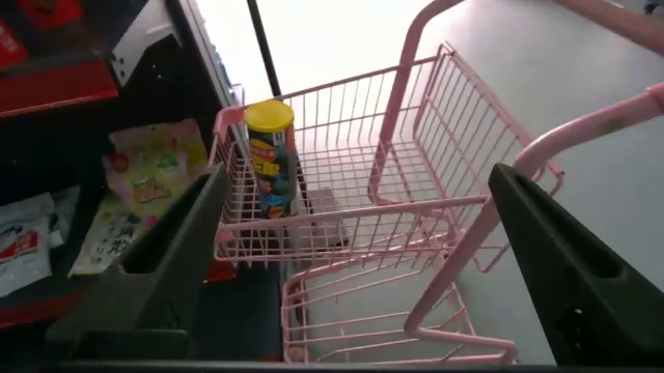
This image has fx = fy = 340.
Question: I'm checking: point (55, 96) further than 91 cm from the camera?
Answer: Nope.

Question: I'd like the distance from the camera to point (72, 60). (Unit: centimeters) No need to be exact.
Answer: About 38 cm.

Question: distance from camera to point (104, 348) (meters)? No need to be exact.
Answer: About 0.06 m.

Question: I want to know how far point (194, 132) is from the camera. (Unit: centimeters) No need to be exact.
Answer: About 69 cm.

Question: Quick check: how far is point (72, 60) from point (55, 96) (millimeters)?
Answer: About 48 mm.

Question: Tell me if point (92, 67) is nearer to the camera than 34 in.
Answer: Yep.

